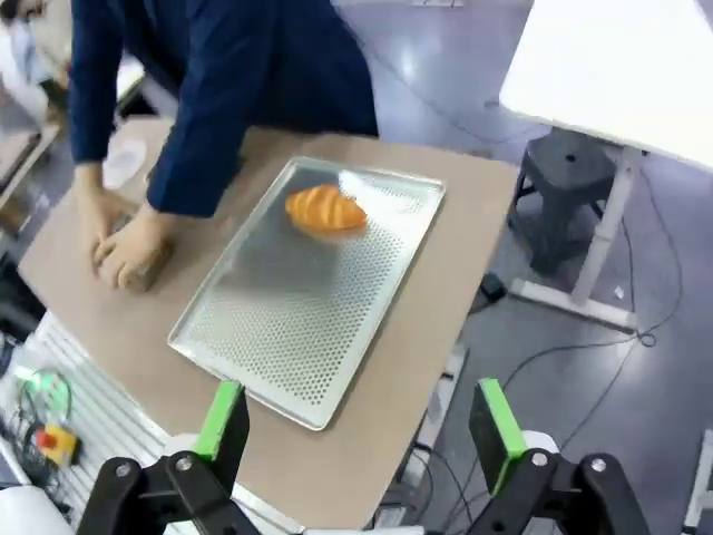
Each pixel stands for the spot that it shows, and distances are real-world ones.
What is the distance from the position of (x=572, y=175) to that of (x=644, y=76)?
1.597 feet

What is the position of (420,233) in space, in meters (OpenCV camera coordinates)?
(0.090, -0.059, 0.571)

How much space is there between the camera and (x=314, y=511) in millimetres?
422

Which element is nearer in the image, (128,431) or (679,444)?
(128,431)

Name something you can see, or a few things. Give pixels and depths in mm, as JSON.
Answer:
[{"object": "tray", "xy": [291, 323], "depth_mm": 563}]

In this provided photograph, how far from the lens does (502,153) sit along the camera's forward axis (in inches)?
69.69

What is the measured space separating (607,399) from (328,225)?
1128mm

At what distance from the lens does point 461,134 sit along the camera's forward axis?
1.901m

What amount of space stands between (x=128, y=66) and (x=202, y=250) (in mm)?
1442

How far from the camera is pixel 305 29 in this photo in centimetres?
59.1

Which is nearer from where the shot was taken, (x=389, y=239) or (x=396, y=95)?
(x=389, y=239)

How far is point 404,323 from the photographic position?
52.0 centimetres

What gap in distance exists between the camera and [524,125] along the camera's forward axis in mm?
1829

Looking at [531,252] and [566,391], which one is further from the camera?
[531,252]

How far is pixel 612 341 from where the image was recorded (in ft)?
3.970

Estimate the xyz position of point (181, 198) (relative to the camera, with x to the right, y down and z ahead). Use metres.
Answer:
(-0.245, -0.106, 0.519)

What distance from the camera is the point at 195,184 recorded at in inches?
20.47

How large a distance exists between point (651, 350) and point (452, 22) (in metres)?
2.572
